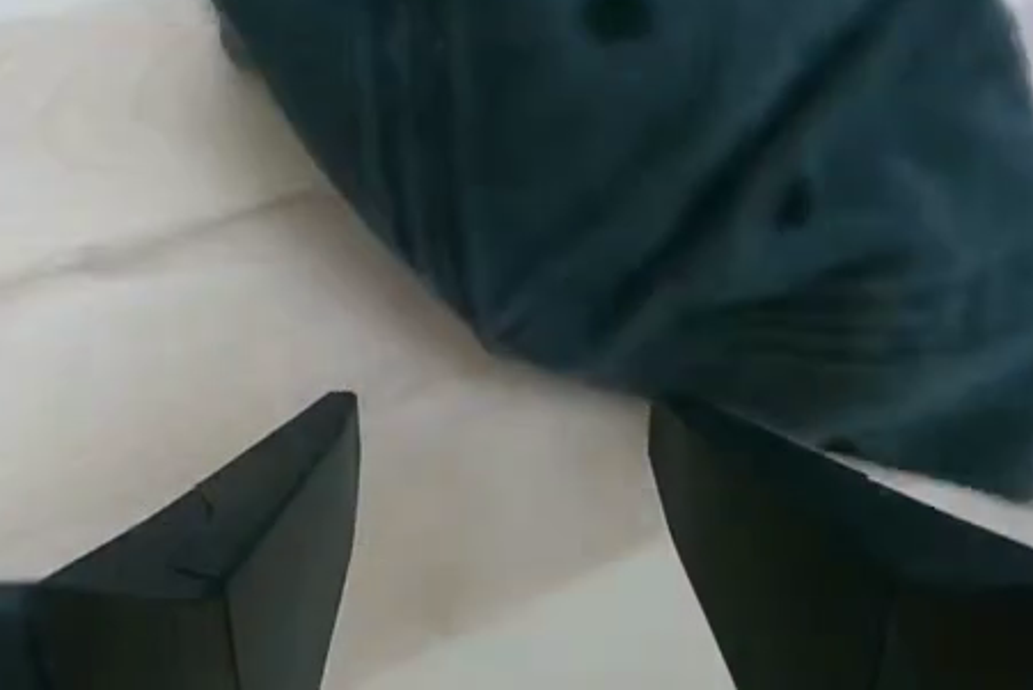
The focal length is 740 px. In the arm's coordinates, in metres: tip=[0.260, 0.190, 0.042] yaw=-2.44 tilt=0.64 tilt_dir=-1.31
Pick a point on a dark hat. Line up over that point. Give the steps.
Dark hat: at (647, 79)
Spot straight below the gripper: (404, 425)
Offset right in the image ≈ 0.021 m
Offset up in the image ≈ 0.051 m
Image right, in the arm's axes = (cos(yaw), sin(yaw)) = (cos(-2.44), sin(-2.44)) = (-0.764, -0.645)
Image up, in the arm's axes = (-sin(yaw), cos(yaw)) = (0.645, -0.764)
Move = offset right · image right + offset up · image up = 0.021 · (-0.764, -0.645) + 0.051 · (0.645, -0.764) = (0.017, -0.053) m
Goal = tip + move = (0.260, 0.190) + (0.017, -0.053) = (0.277, 0.137) m
Distance to move = √(0.017² + (-0.053)²) = 0.056 m
Lined up before moving (within 0.02 m)? 0.056 ≥ 0.02, so no
